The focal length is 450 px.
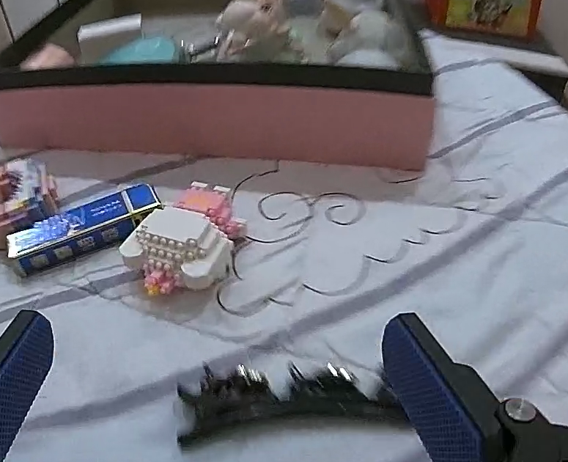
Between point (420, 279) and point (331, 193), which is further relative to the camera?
point (331, 193)

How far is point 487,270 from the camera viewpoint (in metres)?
0.184

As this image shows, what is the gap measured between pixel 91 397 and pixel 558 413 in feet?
0.570

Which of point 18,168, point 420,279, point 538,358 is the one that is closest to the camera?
point 538,358

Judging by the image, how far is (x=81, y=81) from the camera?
0.216 m

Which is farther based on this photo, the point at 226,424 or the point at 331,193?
the point at 331,193

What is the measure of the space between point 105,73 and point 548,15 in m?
1.474

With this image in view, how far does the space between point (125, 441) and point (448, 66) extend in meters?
0.313

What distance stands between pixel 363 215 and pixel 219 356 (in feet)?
0.305

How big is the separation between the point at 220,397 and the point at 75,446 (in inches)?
2.16

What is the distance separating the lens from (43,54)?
0.250 meters

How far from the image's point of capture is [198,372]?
0.157 m

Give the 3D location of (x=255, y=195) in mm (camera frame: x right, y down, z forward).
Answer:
(-14, -17, 220)

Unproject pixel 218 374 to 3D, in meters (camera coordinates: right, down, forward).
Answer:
(-0.022, 0.050, 0.151)

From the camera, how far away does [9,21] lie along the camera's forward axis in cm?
87.9

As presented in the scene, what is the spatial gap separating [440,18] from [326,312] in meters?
1.147

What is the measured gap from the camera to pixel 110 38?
0.279 m

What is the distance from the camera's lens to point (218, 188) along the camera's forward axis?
0.696 feet

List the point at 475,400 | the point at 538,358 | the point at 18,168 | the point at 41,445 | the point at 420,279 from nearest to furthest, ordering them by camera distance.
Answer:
the point at 475,400
the point at 41,445
the point at 538,358
the point at 420,279
the point at 18,168

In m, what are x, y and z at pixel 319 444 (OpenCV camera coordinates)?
(0.014, 0.070, 0.138)

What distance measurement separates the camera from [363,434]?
139 millimetres

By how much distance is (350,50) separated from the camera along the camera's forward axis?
24.3cm
